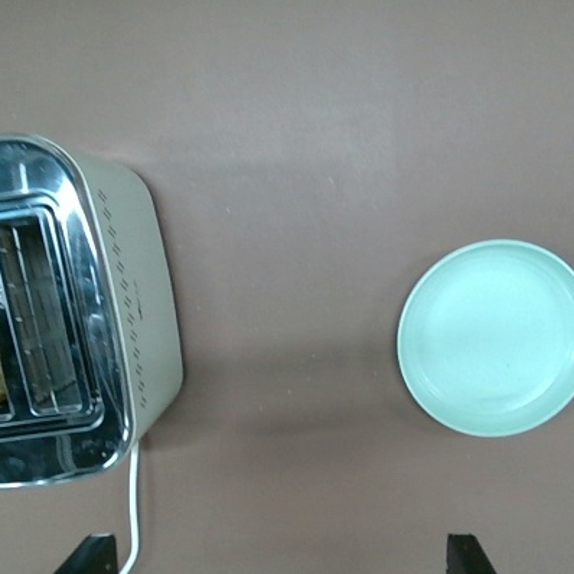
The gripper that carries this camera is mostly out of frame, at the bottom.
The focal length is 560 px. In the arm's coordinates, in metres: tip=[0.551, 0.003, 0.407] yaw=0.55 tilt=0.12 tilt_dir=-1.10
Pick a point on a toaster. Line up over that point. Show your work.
Toaster: pixel (56, 224)
Spot straight below the gripper: (312, 311)
Error right in the image ≈ -0.166 m
Error up in the image ≈ 0.094 m
Image right, in the arm's axes = (cos(yaw), sin(yaw)) = (cos(0.55), sin(0.55)) = (0.853, 0.523)
Image up, in the arm's axes = (-sin(yaw), cos(yaw)) = (-0.523, 0.853)
Move = error right × image right + error up × image up = -0.166 × (0.853, 0.523) + 0.094 × (-0.523, 0.853) = (-0.191, -0.007) m
Target = tip + move = (0.551, 0.003) + (-0.191, -0.007) = (0.360, -0.004) m
Distance to move = √((-0.191)² + (-0.007)²) = 0.191 m
Lined up before the move (within 0.02 m)? 0.191 ≥ 0.02, so no
